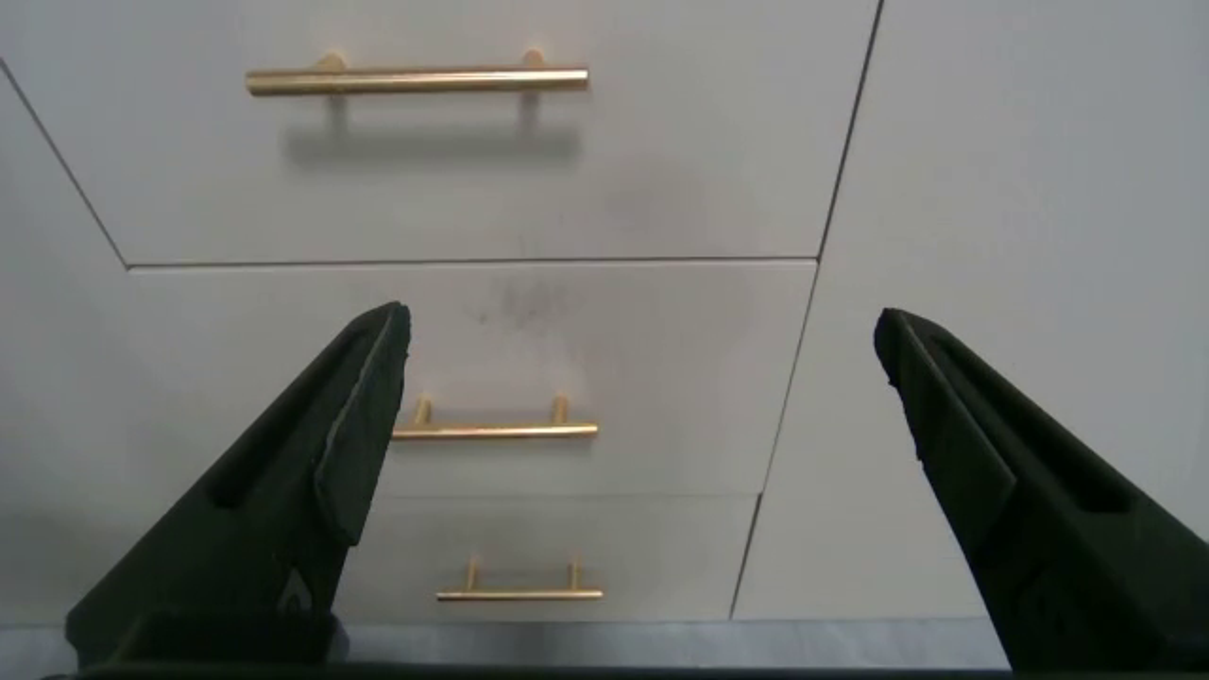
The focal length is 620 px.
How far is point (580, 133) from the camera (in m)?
0.338
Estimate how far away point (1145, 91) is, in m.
0.336
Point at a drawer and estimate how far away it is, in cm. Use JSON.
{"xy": [673, 163], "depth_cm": 35.4}
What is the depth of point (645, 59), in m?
0.314
